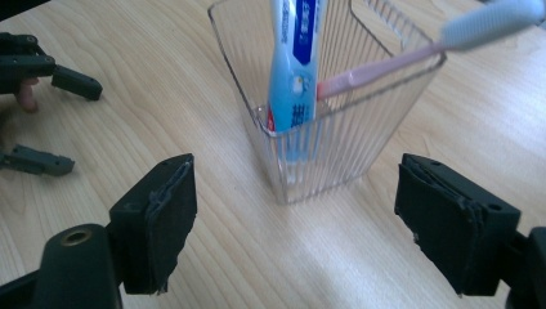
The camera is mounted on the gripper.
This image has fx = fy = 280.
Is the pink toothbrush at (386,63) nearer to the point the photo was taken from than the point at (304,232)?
Yep
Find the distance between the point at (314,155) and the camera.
16.1 centimetres
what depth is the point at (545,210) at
20.3 centimetres
